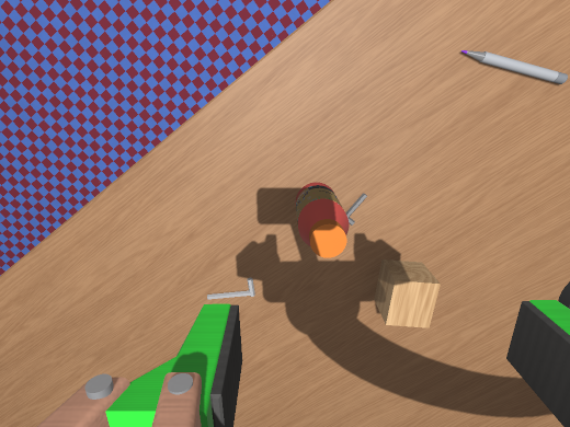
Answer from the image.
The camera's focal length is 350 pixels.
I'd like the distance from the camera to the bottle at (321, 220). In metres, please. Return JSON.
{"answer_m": 0.292}

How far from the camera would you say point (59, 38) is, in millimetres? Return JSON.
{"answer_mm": 966}

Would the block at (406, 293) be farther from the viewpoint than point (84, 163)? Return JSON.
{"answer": false}

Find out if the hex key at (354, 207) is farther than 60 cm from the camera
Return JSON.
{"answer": false}

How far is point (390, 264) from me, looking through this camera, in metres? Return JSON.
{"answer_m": 0.408}

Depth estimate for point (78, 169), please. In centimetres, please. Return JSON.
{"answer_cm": 107.5}

